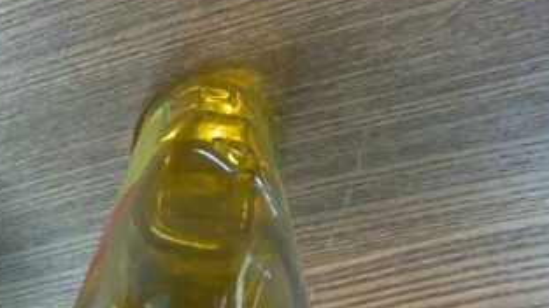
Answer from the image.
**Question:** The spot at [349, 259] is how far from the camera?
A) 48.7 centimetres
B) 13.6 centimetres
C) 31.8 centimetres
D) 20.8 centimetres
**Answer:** D) 20.8 centimetres

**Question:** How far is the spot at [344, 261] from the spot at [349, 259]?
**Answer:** 0.2 centimetres

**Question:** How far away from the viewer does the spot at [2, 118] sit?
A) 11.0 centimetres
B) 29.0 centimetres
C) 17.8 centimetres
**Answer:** C) 17.8 centimetres

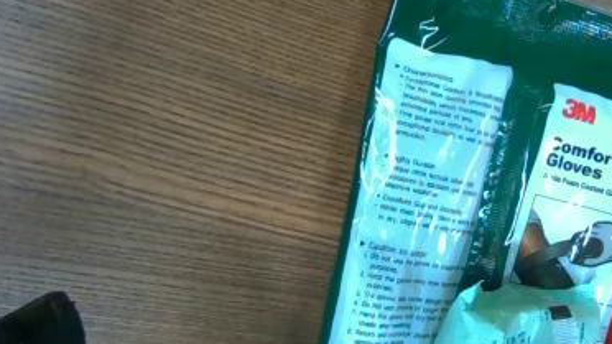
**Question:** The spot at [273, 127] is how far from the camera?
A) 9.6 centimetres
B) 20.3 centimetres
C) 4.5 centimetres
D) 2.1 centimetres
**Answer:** B) 20.3 centimetres

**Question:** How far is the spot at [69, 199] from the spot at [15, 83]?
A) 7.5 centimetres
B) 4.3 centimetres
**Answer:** B) 4.3 centimetres

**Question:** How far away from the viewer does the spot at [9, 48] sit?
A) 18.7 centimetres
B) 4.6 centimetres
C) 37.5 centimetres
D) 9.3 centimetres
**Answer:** A) 18.7 centimetres

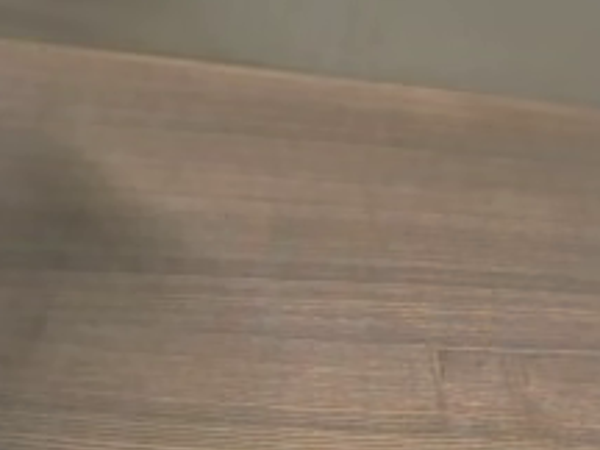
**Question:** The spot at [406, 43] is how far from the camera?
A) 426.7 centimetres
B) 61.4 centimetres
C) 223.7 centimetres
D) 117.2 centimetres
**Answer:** B) 61.4 centimetres

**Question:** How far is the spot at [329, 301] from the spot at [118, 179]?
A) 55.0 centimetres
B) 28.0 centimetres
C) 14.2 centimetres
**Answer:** C) 14.2 centimetres

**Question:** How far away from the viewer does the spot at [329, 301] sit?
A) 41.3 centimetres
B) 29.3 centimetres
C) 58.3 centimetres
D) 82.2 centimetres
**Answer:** A) 41.3 centimetres

